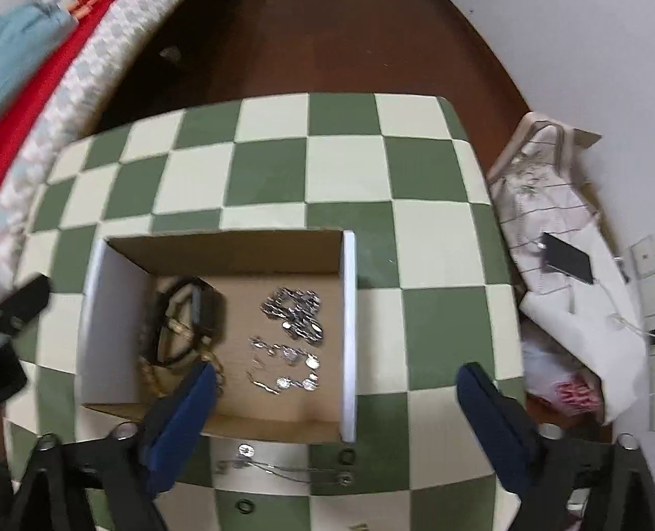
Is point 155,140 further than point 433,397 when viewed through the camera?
Yes

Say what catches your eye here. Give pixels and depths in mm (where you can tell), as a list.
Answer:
- cardboard box (346, 319): 163 mm
- thin silver chain (282, 469)
- green-checked counter (440, 329): 230 mm

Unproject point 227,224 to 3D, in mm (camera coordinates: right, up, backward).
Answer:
(-87, 36, -264)

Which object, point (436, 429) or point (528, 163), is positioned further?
point (528, 163)

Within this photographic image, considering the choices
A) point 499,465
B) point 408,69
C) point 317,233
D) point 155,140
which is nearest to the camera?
point 499,465

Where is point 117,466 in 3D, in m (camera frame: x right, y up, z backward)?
(-0.052, -0.048, -0.052)

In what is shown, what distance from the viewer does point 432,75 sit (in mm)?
980

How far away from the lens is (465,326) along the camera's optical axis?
0.754 feet

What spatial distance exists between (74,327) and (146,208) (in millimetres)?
142

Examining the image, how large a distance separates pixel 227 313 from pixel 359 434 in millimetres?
136

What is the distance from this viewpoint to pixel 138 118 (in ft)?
3.061

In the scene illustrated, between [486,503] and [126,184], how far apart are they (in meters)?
0.462

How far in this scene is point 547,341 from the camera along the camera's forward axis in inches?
20.82

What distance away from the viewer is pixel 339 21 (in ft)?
3.734

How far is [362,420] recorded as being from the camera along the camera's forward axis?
208mm

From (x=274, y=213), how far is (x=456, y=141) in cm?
20.2

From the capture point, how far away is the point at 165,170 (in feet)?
0.952

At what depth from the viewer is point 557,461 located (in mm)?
50
